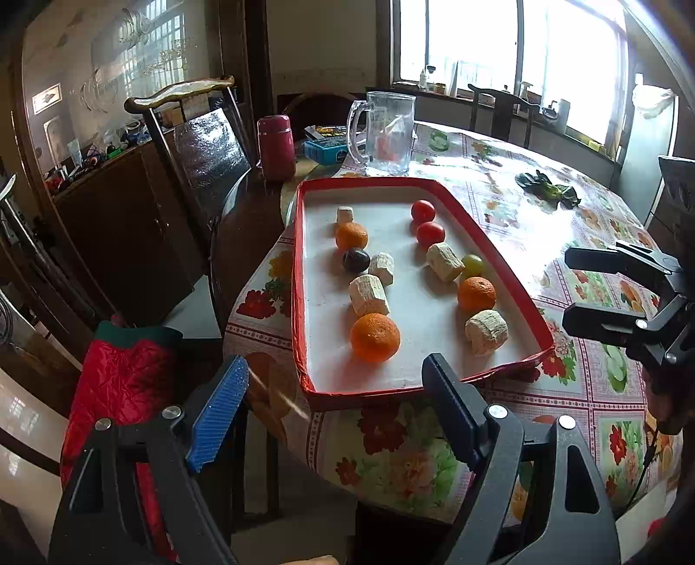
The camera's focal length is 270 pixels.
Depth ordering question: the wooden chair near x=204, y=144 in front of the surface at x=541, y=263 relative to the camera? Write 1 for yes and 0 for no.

0

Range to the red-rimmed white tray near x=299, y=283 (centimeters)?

22.4 centimeters

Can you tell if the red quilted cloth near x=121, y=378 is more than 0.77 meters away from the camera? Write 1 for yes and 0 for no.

0

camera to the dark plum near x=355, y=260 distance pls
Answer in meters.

0.248 meters

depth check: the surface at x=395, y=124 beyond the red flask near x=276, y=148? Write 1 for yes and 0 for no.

0

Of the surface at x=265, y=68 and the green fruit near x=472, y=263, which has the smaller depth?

The green fruit near x=472, y=263

